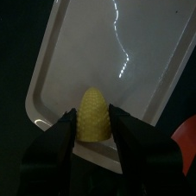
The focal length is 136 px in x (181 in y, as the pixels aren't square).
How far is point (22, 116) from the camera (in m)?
0.18
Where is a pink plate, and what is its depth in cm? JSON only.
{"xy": [113, 39], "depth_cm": 16.1}
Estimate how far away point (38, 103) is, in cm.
17.4
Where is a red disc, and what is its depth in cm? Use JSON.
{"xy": [186, 142], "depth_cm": 18.1}
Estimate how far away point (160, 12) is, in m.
0.15
